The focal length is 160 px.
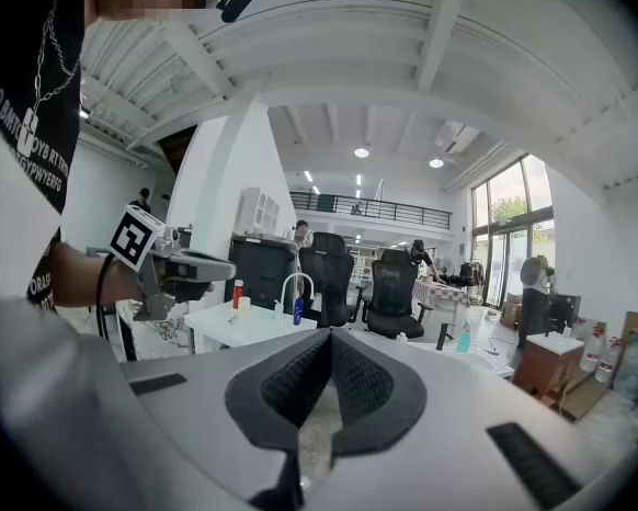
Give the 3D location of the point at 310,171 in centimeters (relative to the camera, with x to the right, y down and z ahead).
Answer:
(-40.8, -378.3, 696.5)

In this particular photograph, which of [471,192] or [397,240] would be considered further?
[397,240]

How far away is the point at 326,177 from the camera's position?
7060 mm

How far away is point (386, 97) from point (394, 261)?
5.386 feet

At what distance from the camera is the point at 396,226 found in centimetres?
641.2

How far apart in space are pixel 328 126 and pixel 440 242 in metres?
7.02

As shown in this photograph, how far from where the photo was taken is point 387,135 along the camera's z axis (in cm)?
538.5

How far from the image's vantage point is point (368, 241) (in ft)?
25.04

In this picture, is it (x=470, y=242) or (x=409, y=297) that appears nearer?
(x=409, y=297)

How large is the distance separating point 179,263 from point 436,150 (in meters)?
8.07

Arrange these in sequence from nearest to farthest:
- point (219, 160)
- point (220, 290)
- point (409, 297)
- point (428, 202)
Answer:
point (219, 160)
point (220, 290)
point (409, 297)
point (428, 202)

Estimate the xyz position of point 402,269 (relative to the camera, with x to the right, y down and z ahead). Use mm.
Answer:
(944, 162, 1733)

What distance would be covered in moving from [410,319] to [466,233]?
588.0 centimetres

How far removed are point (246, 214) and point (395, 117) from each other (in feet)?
19.35

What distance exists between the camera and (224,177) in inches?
43.79

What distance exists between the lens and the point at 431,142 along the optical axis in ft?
15.41

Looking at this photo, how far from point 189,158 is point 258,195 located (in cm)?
122.7

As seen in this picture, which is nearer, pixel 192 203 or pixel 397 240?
pixel 192 203

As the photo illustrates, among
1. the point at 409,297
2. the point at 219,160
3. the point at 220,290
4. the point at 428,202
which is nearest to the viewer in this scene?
the point at 219,160

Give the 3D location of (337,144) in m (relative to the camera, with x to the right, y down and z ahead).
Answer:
(0.766, -5.077, 6.614)

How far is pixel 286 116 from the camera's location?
5200 mm

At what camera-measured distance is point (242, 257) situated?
137.0cm

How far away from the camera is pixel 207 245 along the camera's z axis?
1108 millimetres
